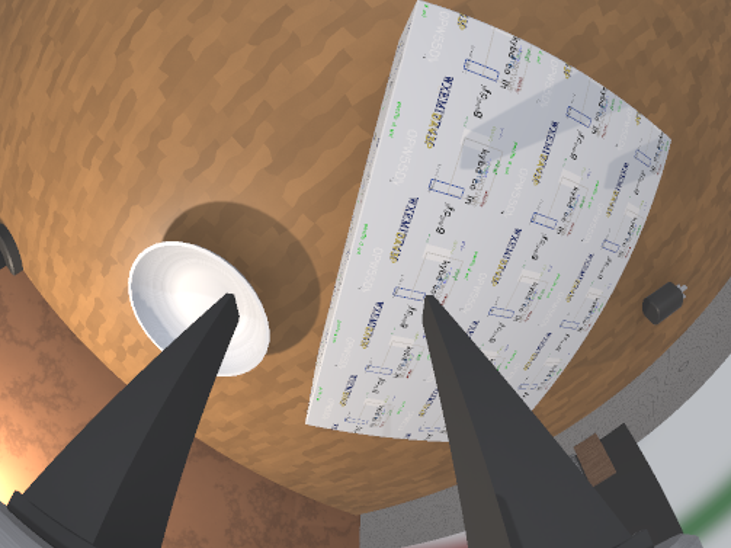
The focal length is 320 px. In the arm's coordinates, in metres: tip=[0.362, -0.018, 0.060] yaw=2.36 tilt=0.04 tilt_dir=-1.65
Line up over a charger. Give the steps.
Charger: pixel (663, 303)
Spot straight below the gripper: (346, 209)
Offset right in the picture ~ 0.329 m
Offset up in the picture ~ -0.080 m
Picture right, in the arm's axes = (cos(yaw), sin(yaw)) = (cos(2.36), sin(2.36)) = (-0.710, 0.704)
Picture up, in the arm's axes = (-sin(yaw), cos(yaw)) = (-0.704, -0.710)
Move = offset right * picture right + offset up * picture up = 0.329 * (-0.710, 0.704) + (-0.080) * (-0.704, -0.710) = (-0.177, 0.288) m
Target = tip + move = (0.362, -0.018) + (-0.177, 0.288) = (0.185, 0.270) m
Distance to move = sqrt((-0.177)**2 + 0.288**2) = 0.338 m
Lined up to begin with (within 0.02 m)? 0.338 >= 0.02, so no
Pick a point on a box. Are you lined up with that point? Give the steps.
Box: pixel (480, 223)
Spot straight below the gripper: (346, 209)
Offset right in the picture ~ 0.064 m
Offset up in the picture ~ 0.017 m (as if seen from straight overhead; perspective puts the point's pixel below the landing spot)
Picture right, in the arm's axes = (cos(yaw), sin(yaw)) = (cos(2.36), sin(2.36)) = (-0.710, 0.704)
Picture up, in the arm's axes = (-sin(yaw), cos(yaw)) = (-0.704, -0.710)
Move = offset right * picture right + offset up * picture up = 0.064 * (-0.710, 0.704) + 0.017 * (-0.704, -0.710) = (-0.057, 0.033) m
Target = tip + move = (0.362, -0.018) + (-0.057, 0.033) = (0.305, 0.015) m
Distance to move = sqrt((-0.057)**2 + 0.033**2) = 0.066 m
Lined up (within 0.02 m)? 0.066 >= 0.02, so no
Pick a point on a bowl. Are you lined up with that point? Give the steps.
Bowl: pixel (191, 289)
Spot straight below the gripper: (346, 209)
Offset right in the picture ~ -0.135 m
Offset up in the picture ~ -0.067 m
Picture right, in the arm's axes = (cos(yaw), sin(yaw)) = (cos(2.36), sin(2.36)) = (-0.710, 0.704)
Picture up, in the arm's axes = (-sin(yaw), cos(yaw)) = (-0.704, -0.710)
Move = offset right * picture right + offset up * picture up = -0.135 * (-0.710, 0.704) + (-0.067) * (-0.704, -0.710) = (0.143, -0.047) m
Target = tip + move = (0.362, -0.018) + (0.143, -0.047) = (0.505, -0.065) m
Distance to move = sqrt(0.143**2 + (-0.047)**2) = 0.151 m
Lined up (within 0.02 m)? 0.151 >= 0.02, so no
